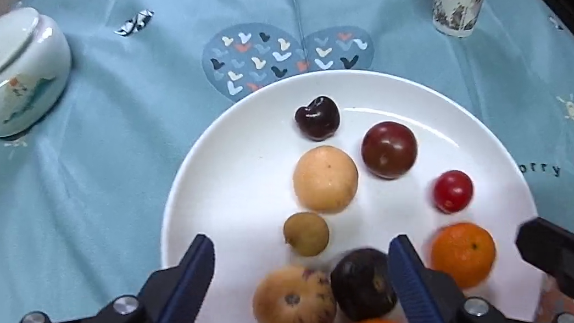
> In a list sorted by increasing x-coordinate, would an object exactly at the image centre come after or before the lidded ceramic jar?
after
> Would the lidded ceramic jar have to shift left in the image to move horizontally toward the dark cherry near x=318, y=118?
no
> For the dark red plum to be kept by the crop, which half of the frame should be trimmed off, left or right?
left
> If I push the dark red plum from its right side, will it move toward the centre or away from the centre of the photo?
toward the centre
